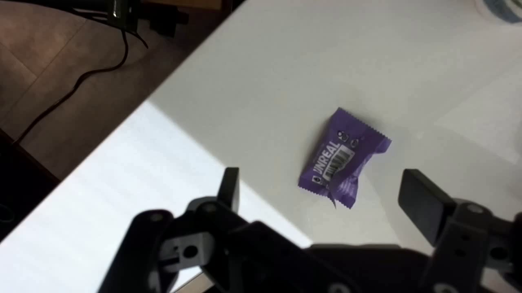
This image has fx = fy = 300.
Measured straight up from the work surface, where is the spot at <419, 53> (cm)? 0cm
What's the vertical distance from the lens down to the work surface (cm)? 23cm
